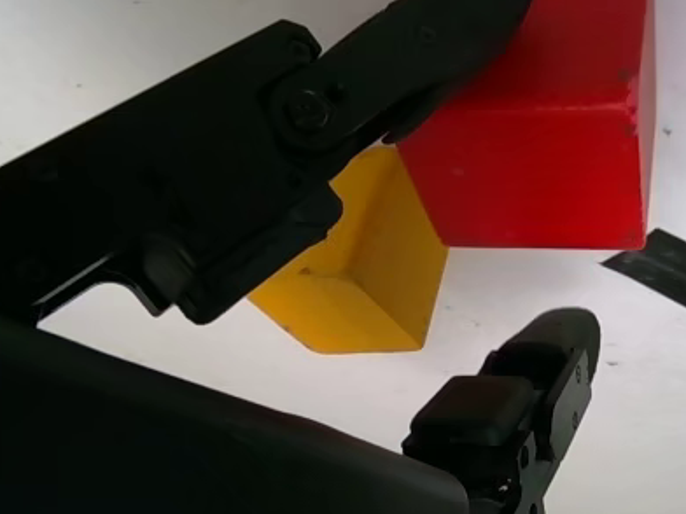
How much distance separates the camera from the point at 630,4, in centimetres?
Approximately 13.0 cm
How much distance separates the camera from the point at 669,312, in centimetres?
Approximately 25.2 cm
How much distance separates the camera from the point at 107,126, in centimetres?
Approximately 8.1 cm
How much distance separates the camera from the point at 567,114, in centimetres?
Approximately 11.9 cm
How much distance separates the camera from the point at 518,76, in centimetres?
Approximately 12.6 cm
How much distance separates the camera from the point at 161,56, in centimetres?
Approximately 21.8 cm
